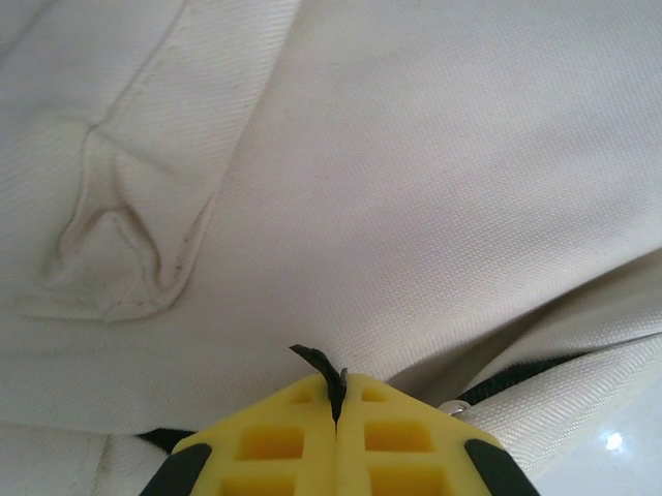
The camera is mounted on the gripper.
Prompt: Give the 3D distance separating the surface at (x=438, y=414) and the surface at (x=473, y=94). Give it in cm. A rough figure will do.
Response: 9

Prompt: Give the 3D distance separating the surface at (x=455, y=159) and the surface at (x=294, y=414). Give it in cm. A rough figure will do.
Response: 8

Prompt: Give the 3D distance separating the surface at (x=428, y=125) and the surface at (x=226, y=283). Give it in cm. A rough figure will do.
Response: 7

Prompt: How far back from the lens is the surface at (x=428, y=125) in cm? A rough figure will do.
Response: 12

Prompt: Of the surface at (x=294, y=414) and the surface at (x=473, y=94), which is a longer way from the camera?
Response: surface at (x=473, y=94)

Prompt: quick q: the surface at (x=438, y=414) farther from cam than the surface at (x=144, y=296)?
Response: No.

Prompt: What distance separates the surface at (x=455, y=159) from the camera in cm? A rough figure will do.
Response: 12

